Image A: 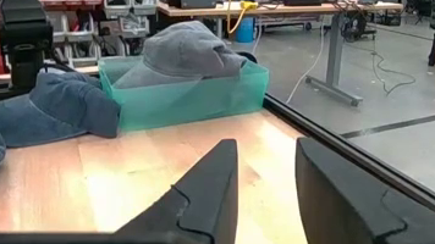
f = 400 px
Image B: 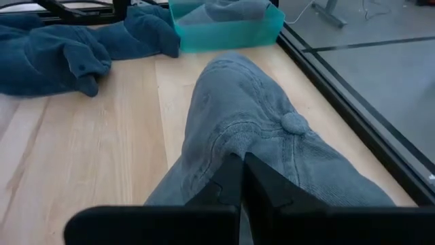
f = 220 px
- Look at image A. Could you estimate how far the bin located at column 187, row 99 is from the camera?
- about 0.59 metres
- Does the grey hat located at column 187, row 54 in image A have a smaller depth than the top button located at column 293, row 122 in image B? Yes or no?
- no
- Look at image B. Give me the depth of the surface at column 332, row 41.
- about 2.35 metres
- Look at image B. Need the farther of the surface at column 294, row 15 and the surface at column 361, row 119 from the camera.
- the surface at column 294, row 15
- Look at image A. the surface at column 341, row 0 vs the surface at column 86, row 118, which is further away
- the surface at column 341, row 0
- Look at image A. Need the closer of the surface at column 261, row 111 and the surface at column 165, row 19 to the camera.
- the surface at column 261, row 111
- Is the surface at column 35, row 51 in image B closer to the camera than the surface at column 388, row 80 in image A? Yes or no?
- yes
